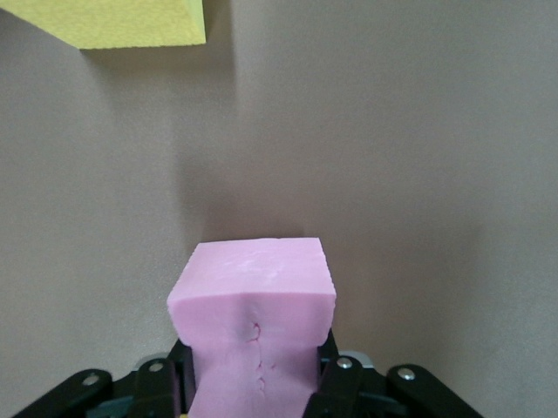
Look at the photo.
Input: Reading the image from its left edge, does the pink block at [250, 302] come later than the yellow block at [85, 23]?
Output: yes
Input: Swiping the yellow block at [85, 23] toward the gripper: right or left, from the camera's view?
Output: right
